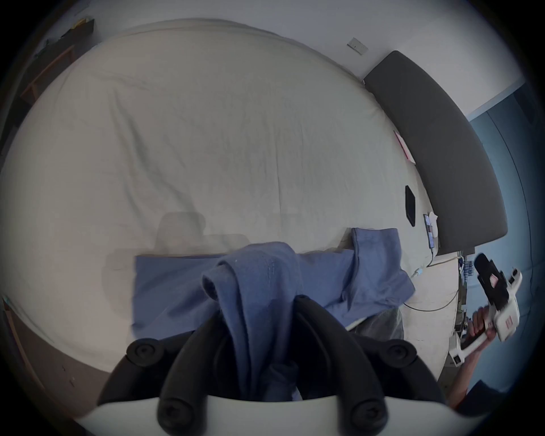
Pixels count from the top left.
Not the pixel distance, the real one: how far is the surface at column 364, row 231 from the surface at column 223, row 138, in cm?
Roughly 26.7 centimetres.

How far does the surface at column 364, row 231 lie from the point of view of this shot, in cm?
Roughly 24.5 centimetres.

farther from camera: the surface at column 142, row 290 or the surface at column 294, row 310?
The surface at column 142, row 290, by depth.

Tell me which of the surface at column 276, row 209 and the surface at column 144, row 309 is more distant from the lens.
I'd go with the surface at column 276, row 209.

